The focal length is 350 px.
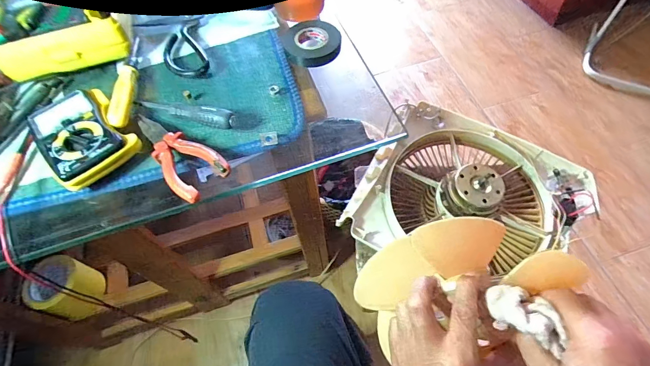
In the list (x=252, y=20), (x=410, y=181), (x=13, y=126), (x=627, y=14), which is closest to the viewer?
(x=13, y=126)

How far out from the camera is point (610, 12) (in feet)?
4.268

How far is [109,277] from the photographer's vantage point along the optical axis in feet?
2.622

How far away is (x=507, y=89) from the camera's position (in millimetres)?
1331

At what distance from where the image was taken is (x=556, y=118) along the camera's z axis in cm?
123.1

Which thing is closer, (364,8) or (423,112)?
(423,112)

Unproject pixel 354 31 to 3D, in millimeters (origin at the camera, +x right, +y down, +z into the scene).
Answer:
(133, -683, 1568)

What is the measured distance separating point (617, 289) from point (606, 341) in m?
0.859

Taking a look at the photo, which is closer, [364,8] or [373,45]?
[373,45]

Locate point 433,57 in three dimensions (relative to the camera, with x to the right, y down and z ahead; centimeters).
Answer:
(44.6, -51.5, 142.8)

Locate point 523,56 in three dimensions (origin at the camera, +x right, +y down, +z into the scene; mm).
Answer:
(807, -512, 1414)

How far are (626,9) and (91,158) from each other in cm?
171.9

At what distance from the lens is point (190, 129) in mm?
385

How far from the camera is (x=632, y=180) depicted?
1114 mm

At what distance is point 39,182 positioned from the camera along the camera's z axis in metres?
0.358

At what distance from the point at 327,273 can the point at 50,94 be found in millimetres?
722

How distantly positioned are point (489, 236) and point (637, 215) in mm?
1038

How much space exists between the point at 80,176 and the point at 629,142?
154.3 cm

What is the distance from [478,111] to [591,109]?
1.323 ft

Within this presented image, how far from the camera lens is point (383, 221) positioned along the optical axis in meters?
0.601

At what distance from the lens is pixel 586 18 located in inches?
53.98

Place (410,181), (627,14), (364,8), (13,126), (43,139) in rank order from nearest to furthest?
1. (43,139)
2. (13,126)
3. (410,181)
4. (627,14)
5. (364,8)

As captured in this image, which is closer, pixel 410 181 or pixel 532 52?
pixel 410 181
